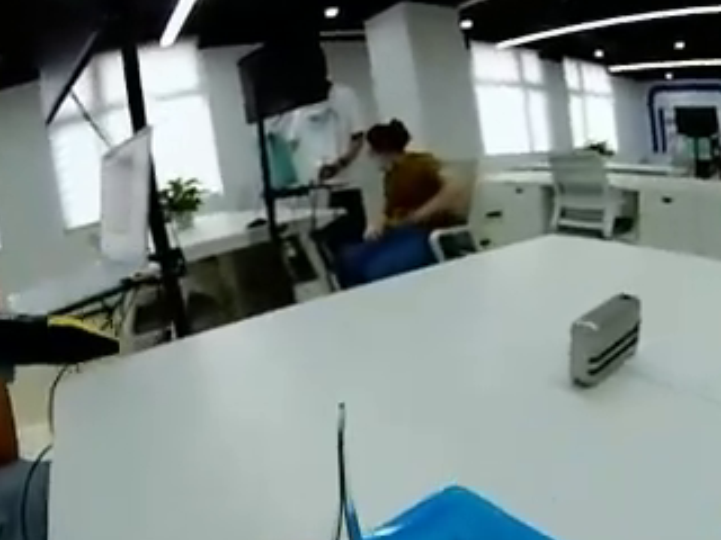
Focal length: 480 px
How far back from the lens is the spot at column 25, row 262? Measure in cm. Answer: 337.3
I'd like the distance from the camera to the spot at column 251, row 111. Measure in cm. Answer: 203.5
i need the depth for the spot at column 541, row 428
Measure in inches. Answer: 14.7
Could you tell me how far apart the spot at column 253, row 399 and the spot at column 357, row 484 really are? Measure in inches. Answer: 7.7
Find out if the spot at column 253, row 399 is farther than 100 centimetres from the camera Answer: no
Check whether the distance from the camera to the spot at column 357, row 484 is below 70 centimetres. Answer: yes
